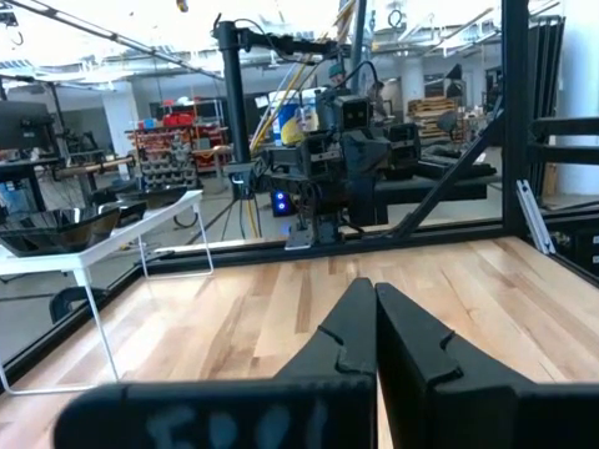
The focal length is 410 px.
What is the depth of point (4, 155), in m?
3.489
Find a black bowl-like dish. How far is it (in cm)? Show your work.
Location: (59, 231)
Opposite edges: (53, 211), (57, 253)
Span in the image = sqrt((57 - 53)**2 + (253 - 211)**2) = 42 px
Physical span ~ 4.3 cm
Distance = focal length * physical span / span in the image = 410 * 4.3 / 42 = 42.0 cm
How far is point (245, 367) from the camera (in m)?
0.382
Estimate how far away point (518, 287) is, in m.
0.455
